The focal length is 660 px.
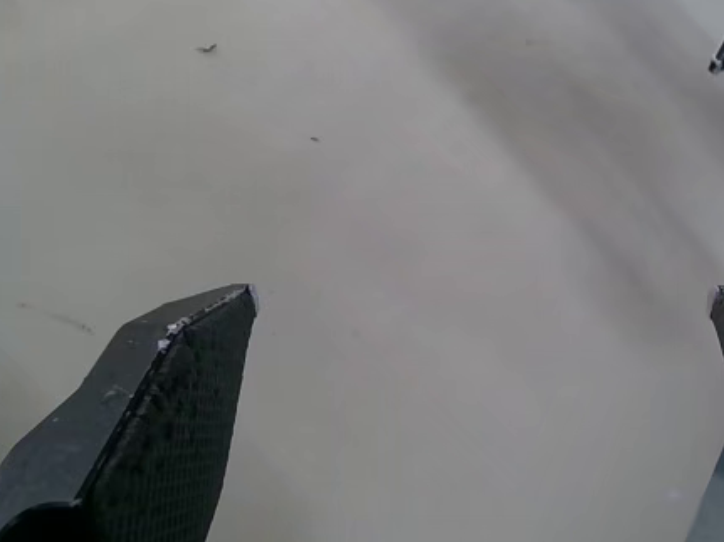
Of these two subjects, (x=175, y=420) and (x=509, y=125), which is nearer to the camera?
(x=175, y=420)

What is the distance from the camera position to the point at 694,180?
26.1 cm

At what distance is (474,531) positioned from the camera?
0.456 ft

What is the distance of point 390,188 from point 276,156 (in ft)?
0.106

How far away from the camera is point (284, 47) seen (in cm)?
18.7

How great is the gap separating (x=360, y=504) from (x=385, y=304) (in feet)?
0.157

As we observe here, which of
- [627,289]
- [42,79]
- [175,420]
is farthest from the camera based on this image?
[627,289]

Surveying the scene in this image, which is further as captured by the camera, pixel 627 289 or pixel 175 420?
pixel 627 289

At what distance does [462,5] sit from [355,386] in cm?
16.5

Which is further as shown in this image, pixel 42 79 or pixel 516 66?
pixel 516 66

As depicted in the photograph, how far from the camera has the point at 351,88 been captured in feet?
0.631

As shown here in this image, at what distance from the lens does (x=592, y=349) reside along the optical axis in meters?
0.184

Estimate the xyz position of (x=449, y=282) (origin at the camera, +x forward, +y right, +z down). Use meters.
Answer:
(0.172, 0.023, 0.003)

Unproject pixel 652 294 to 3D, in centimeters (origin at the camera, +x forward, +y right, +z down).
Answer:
(20.9, 9.5, 0.8)

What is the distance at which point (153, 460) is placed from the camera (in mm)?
69

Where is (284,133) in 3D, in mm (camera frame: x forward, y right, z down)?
(171, -19, -35)

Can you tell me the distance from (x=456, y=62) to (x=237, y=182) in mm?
102

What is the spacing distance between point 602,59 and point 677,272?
4.17 inches

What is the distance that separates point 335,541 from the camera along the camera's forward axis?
121 millimetres

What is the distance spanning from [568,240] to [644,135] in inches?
3.47

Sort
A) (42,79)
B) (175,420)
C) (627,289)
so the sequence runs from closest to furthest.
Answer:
(175,420)
(42,79)
(627,289)

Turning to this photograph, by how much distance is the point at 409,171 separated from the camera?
0.610 ft

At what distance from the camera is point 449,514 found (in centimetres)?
13.8
